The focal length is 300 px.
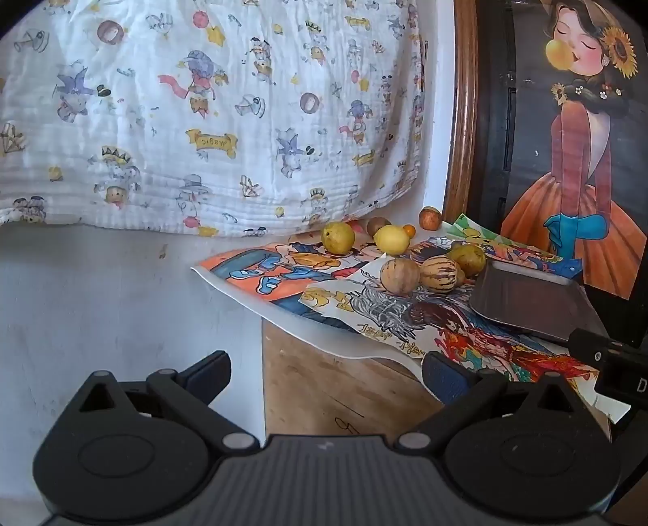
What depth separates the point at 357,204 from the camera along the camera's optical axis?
591mm

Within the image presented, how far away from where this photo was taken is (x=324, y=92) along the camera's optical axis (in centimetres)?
40.1

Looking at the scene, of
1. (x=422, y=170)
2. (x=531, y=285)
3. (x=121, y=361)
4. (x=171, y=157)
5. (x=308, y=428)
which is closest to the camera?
(x=171, y=157)

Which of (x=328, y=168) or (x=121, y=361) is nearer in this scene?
(x=121, y=361)

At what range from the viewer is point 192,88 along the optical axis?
0.27m

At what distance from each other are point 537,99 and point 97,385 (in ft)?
4.03

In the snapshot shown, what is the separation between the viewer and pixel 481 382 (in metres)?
0.08

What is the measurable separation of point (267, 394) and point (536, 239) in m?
0.98

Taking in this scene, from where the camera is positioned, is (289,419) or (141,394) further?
(289,419)

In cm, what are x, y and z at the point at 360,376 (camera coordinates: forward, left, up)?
(38.9, -4.6, -13.0)

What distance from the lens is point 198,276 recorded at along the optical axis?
39.1 centimetres

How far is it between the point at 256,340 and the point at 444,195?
0.69 m

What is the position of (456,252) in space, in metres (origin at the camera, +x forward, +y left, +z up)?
(0.441, -0.205, 0.045)

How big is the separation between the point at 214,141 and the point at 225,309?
250 mm

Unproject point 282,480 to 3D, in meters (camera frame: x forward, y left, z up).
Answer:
(0.047, 0.008, -0.038)

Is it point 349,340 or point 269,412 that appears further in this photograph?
point 269,412

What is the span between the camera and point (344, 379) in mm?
412

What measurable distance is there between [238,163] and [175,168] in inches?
3.42

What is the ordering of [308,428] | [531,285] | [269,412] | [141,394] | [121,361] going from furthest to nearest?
[269,412] → [308,428] → [531,285] → [121,361] → [141,394]

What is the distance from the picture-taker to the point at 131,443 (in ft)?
0.16

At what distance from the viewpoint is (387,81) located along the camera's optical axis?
50.2cm

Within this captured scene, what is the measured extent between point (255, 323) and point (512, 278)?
463 millimetres

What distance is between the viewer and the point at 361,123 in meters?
0.49
